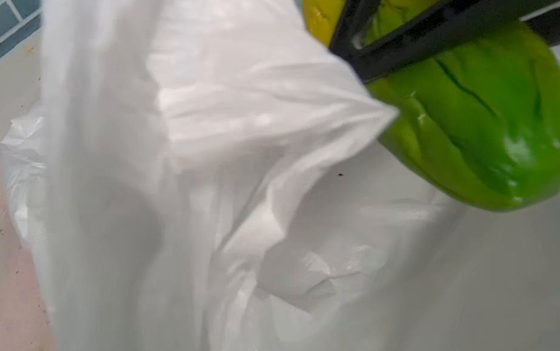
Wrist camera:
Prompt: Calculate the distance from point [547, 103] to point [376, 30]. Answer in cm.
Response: 4.5 centimeters

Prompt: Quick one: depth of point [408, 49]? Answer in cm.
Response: 12.2 centimeters

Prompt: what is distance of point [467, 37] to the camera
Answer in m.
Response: 0.122 meters

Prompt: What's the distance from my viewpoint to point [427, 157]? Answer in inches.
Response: 5.1 inches

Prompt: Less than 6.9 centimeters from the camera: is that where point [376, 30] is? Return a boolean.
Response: false

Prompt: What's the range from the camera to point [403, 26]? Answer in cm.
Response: 12.2 centimeters

